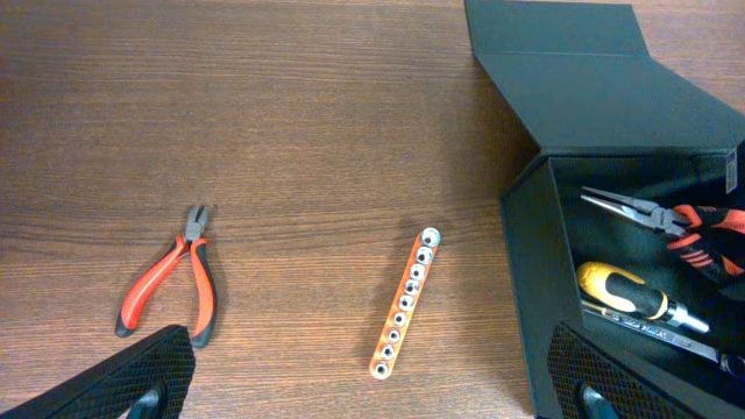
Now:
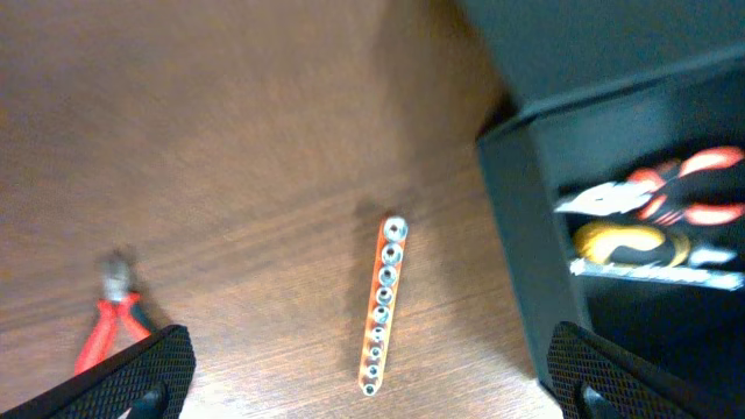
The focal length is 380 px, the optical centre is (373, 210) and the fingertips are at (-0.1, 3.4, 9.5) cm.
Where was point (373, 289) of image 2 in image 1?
[402, 281]
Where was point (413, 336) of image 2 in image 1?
[425, 341]
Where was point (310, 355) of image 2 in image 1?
[331, 335]
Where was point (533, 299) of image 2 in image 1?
[535, 315]
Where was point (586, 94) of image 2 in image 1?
[590, 150]
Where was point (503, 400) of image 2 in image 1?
out of view
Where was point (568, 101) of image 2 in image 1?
[576, 152]
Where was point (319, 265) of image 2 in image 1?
[360, 259]
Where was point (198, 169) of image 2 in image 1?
[287, 163]
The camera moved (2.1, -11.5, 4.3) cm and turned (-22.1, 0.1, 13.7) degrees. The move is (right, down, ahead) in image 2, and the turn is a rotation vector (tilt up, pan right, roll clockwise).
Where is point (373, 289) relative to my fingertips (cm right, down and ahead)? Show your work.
Match in image 1: (402, 281)
Lens distortion: small
Corrected for the turn = (402, 281) rotated by (22.1, -0.1, -13.7) degrees = (400, 125)
Shift in y = 125 − 289 = -164 px
Pixels from centre = 125 − 210 = -85 px
Depth = (focal length × move down − pixels from centre × move ahead) ÷ shift = (380 × (-11.5) − (-85) × 4.3) ÷ (-164) = (-4370 − (-365.5)) ÷ (-164) = -4004.5 ÷ (-164) = 24.4 cm
Right of the camera = (x − centre x) × depth ÷ focal length = (373 − 373) × 24.4 ÷ 380 = 0.0 cm
Down from the camera = (y − centre y) × depth ÷ focal length = (289 − 210) × 24.4 ÷ 380 = 5.1 cm
From the fingertips = (right, down, depth) − fingertips = (0.0, 5.1, 24.4) − (-0.1, 3.4, 9.5) = (0.1, 1.7, 14.9) cm
If I closed now, would that point be between the fingertips? no
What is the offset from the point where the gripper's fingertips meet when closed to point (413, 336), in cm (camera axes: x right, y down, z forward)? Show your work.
Match in image 1: (425, 341)
Lens distortion: small
Corrected for the turn = (425, 341) rotated by (22.1, -0.1, -13.7) degrees = (433, 176)
Shift in y = 176 − 336 = -160 px
Pixels from centre = 176 − 210 = -34 px
Depth = (focal length × move down − pixels from centre × move ahead) ÷ shift = (380 × (-11.5) − (-34) × 4.3) ÷ (-160) = (-4370 − (-146.2)) ÷ (-160) = -4223.8 ÷ (-160) = 26.4 cm
Right of the camera = (x − centre x) × depth ÷ focal length = (413 − 373) × 26.4 ÷ 380 = 2.8 cm
Down from the camera = (y − centre y) × depth ÷ focal length = (336 − 210) × 26.4 ÷ 380 = 8.8 cm
From the fingertips = (right, down, depth) − fingertips = (2.8, 8.8, 26.4) − (-0.1, 3.4, 9.5) = (2.9, 5.4, 16.9) cm
If I closed now, would that point be between the fingertips? no
